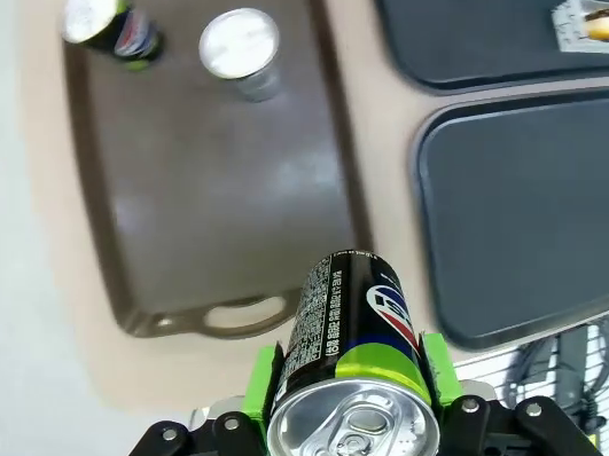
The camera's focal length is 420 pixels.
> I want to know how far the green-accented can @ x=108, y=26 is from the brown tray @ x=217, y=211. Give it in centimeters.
20.9
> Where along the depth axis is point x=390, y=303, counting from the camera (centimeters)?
15.2
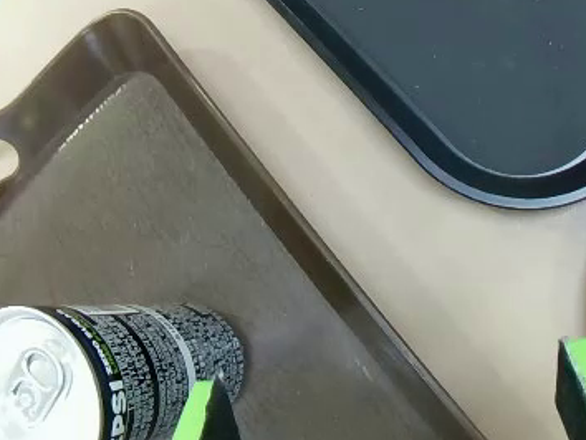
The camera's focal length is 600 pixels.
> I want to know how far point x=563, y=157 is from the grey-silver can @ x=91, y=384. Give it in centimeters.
19.1
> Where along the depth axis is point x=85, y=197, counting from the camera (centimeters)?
28.4
